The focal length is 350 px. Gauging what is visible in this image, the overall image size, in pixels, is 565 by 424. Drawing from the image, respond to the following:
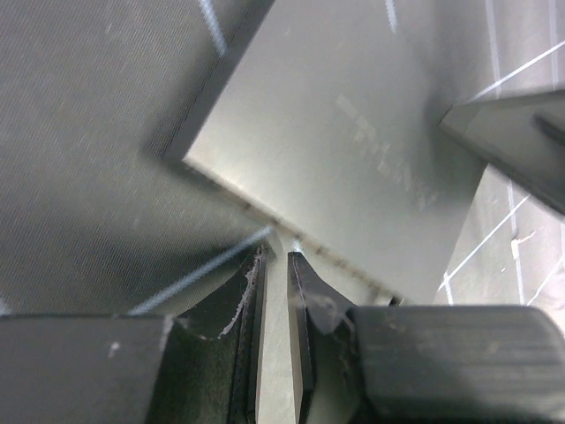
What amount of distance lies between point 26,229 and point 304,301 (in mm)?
88

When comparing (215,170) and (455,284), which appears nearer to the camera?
(215,170)

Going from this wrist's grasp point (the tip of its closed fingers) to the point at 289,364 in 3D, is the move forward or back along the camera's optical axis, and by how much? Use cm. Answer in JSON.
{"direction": "forward", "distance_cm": 2.2}

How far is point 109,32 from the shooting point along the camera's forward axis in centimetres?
11.2

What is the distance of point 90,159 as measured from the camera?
4.46 inches

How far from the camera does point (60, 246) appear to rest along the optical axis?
11.1cm

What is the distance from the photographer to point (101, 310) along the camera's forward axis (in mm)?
120

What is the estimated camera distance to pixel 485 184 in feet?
0.852

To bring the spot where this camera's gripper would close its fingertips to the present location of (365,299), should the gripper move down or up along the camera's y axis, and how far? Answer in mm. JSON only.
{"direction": "down", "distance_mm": 31}

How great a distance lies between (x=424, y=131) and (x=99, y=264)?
15.3 cm

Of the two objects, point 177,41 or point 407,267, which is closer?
point 177,41

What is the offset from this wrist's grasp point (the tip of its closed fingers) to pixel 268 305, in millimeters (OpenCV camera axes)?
(-3, 24, 11)

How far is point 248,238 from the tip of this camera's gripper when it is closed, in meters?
0.014

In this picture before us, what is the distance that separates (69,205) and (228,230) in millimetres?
58

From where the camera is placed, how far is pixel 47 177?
10.7 cm

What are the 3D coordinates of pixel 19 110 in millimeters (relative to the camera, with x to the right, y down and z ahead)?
(-78, -31, 102)

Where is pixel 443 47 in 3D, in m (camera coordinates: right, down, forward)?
(0.099, -0.103, 0.213)

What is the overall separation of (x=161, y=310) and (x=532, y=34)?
33.8 cm

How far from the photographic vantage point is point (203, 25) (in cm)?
12.9

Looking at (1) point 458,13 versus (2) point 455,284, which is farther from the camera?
(2) point 455,284

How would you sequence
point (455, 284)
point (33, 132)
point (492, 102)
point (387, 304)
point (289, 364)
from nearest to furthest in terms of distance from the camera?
point (33, 132), point (492, 102), point (289, 364), point (387, 304), point (455, 284)

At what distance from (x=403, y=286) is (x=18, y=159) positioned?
16.6cm

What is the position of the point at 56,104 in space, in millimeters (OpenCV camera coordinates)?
(-71, -34, 107)

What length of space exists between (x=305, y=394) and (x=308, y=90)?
0.329ft

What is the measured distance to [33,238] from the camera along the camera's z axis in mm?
107

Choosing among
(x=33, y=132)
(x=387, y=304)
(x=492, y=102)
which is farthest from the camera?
(x=387, y=304)

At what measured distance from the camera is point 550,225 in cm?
34.3
